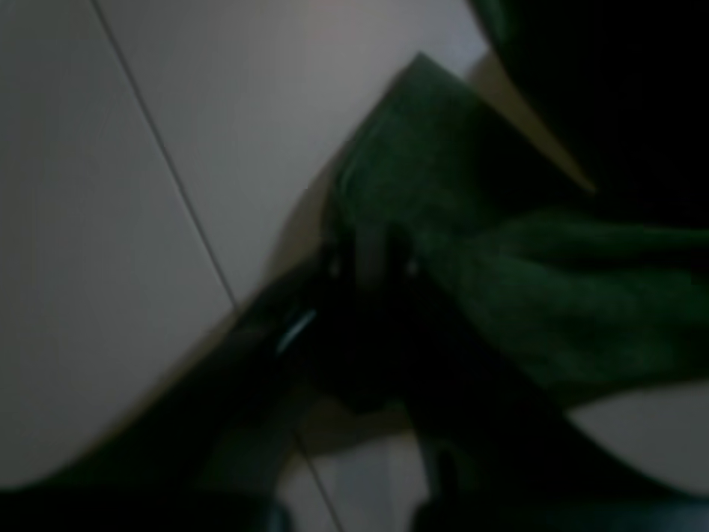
Work out how far the point at (427, 75) is from the camera's viewpoint. I need it in mm. Number only.
124

Work out how far the point at (629, 427) is from the camera's viewpoint. I need it in mm. Number only.
126

Work out how far the point at (250, 89) is from the camera's viewpoint. I need it in mm. Number only.
117

Work out how far the point at (210, 72) is from the camera's viewpoint. I need it in mm. Number only.
115

Work out how far the point at (511, 37) is from the camera's viewpoint. I need it in mm. Number only.
128

Work out how far the point at (1, 410) is from the camera's viewpoint. I need it in mm. Number only.
104

